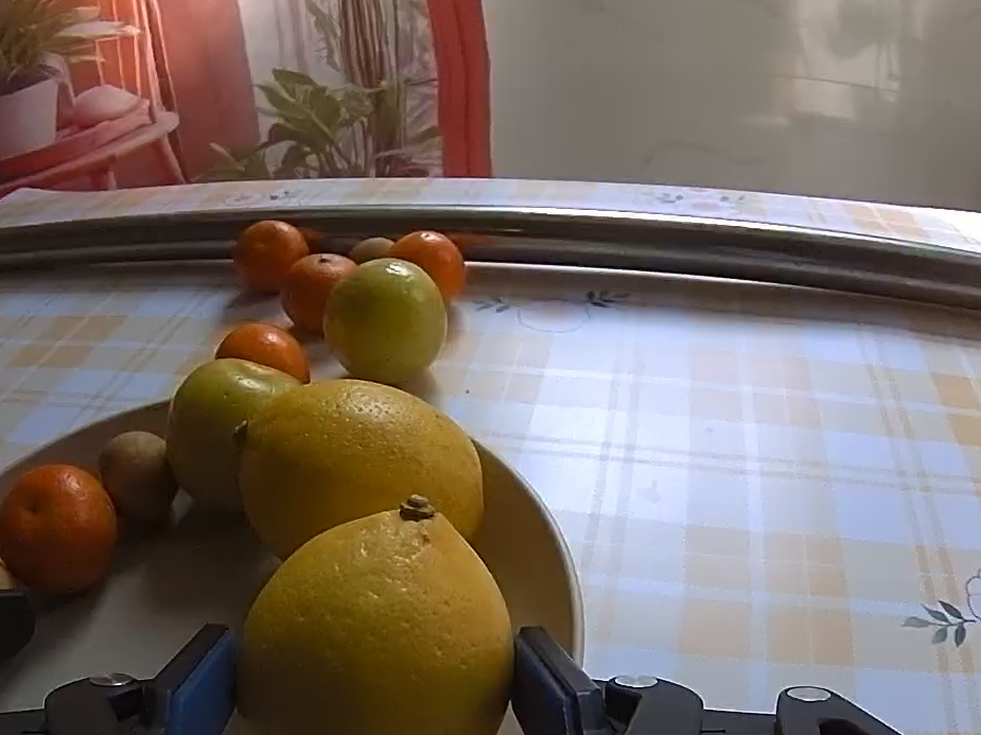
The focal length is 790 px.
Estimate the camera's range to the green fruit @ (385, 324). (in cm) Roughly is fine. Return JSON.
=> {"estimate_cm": 28}
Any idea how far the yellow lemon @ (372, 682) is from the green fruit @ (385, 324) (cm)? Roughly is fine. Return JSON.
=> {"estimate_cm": 18}
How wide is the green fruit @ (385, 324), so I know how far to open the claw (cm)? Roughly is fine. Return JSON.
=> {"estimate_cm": 4}
